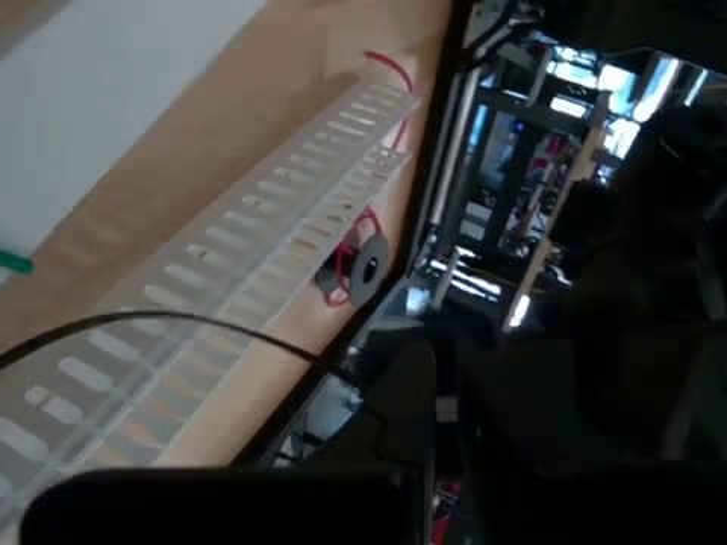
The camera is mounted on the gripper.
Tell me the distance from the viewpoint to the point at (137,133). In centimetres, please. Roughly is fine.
Approximately 19 cm.
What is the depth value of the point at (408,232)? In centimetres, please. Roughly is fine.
Approximately 62 cm.
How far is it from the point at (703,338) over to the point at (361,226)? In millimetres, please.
Approximately 348 mm.
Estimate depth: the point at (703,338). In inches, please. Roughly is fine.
Approximately 5 in.
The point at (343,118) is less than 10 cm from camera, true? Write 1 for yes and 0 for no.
0
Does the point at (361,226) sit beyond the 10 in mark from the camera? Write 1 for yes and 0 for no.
1
